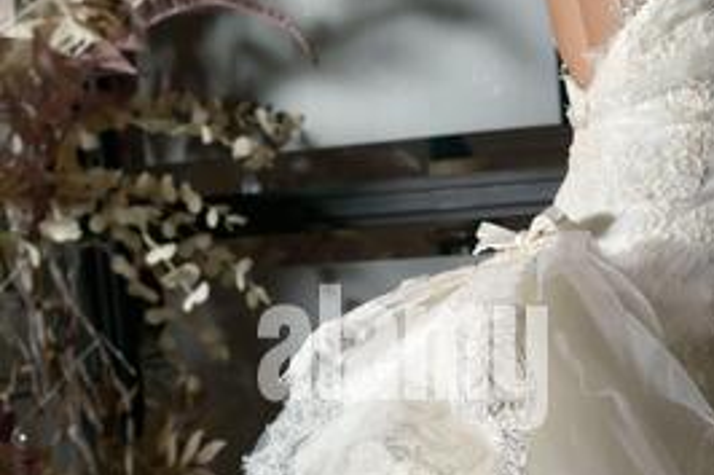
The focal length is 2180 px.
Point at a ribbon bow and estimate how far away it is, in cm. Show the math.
Location: (519, 237)
Edge pixels: (476, 245), (562, 221)
Apparent size = sqrt((562 - 476)^2 + (245 - 221)^2) = 89 px
Real size ≈ 8.0 cm
Depth = focal length * real size / apparent size = 2180 * 8.0 / 89 = 196.0 cm
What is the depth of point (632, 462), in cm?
180.8
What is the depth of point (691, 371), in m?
1.870
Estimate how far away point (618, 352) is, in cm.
183.6
